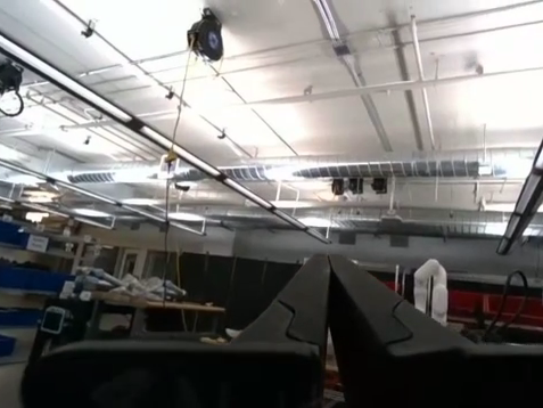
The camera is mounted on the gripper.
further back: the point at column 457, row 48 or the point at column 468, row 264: The point at column 468, row 264.
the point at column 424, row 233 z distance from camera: 4.76 m.
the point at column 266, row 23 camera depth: 2.53 m.
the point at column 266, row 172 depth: 4.48 m.
